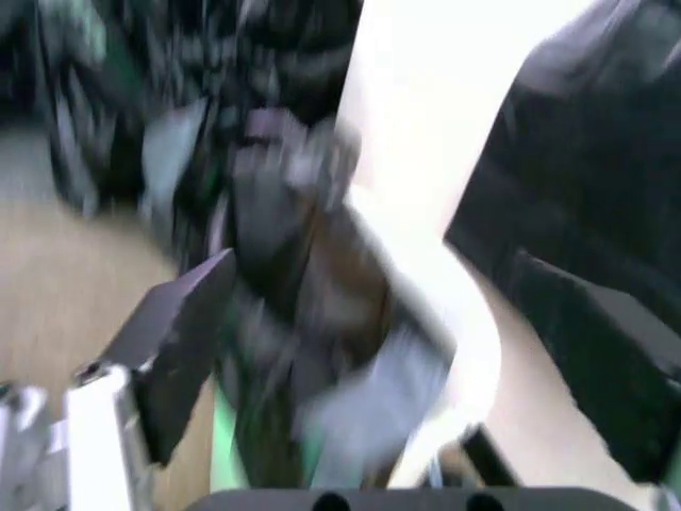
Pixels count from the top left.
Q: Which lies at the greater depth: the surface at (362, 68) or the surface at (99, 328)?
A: surface at (362, 68)
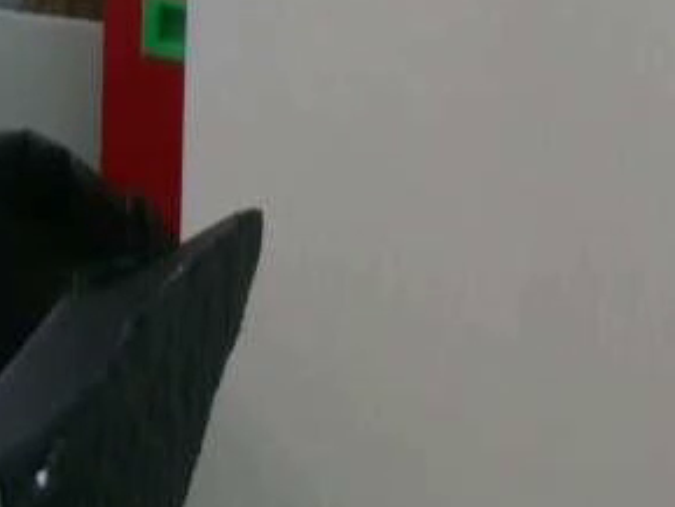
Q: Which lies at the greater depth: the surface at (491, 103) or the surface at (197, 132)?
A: surface at (197, 132)
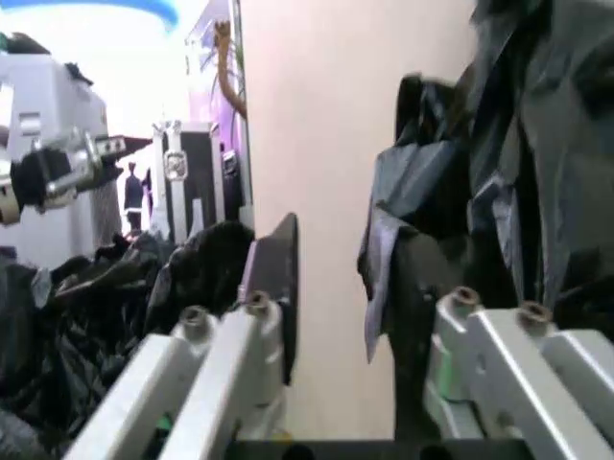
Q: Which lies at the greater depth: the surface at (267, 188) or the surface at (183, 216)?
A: surface at (183, 216)
